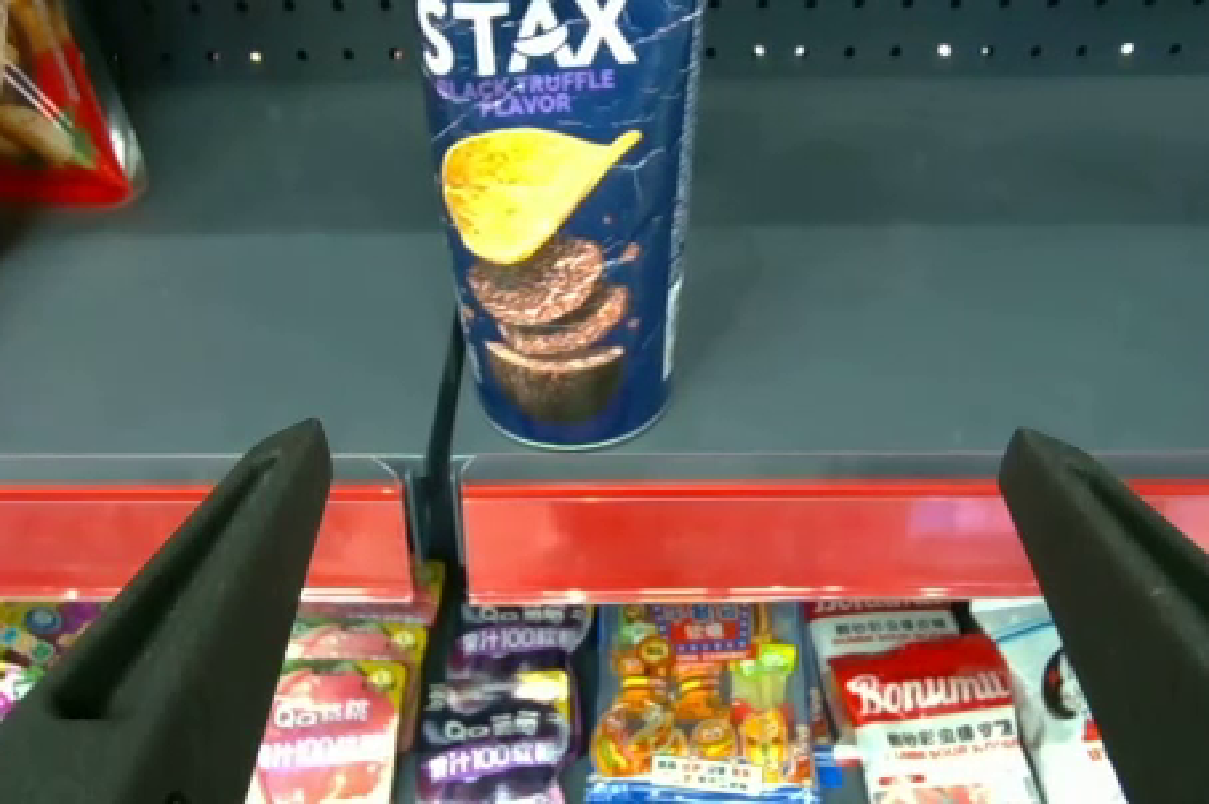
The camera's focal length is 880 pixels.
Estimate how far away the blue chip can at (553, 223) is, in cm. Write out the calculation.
Physical size ≈ 6.5 cm
Edges: (446, 223), (685, 223)
Size in pixels = 685 - 446 = 239 px
Depth = focal length · physical size / size in pixels = 880 · 6.5 / 239 = 23.9 cm
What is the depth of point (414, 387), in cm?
30.5
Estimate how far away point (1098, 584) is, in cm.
9.7
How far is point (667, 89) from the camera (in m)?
0.21
